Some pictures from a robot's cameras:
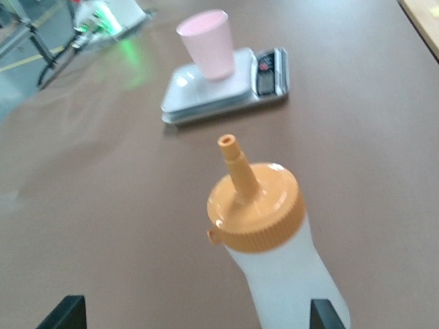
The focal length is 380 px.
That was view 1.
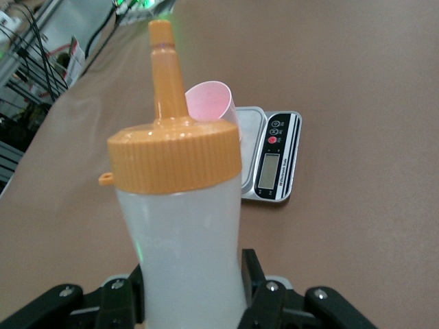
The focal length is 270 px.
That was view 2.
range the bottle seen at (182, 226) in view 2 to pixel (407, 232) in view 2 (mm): 306
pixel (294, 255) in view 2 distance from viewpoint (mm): 327
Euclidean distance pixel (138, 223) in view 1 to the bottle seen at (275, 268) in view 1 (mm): 291
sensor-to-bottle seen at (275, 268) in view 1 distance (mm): 211
